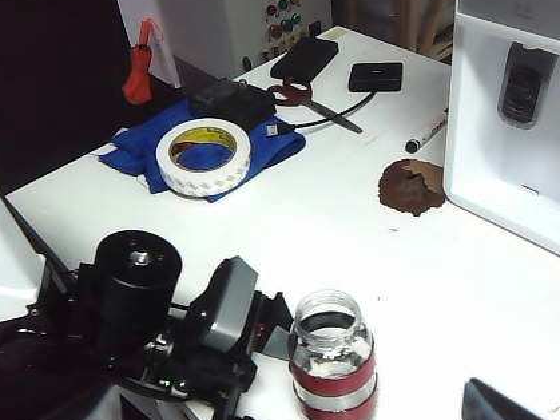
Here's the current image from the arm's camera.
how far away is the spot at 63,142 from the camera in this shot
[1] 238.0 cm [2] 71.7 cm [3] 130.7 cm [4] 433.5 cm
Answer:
[1] 238.0 cm
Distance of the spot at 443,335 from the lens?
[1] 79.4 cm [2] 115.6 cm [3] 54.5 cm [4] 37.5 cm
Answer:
[3] 54.5 cm
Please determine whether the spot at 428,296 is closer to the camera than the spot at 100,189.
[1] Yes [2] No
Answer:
[1] Yes
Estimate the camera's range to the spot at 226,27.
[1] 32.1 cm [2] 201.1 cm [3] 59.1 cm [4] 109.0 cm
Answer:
[2] 201.1 cm
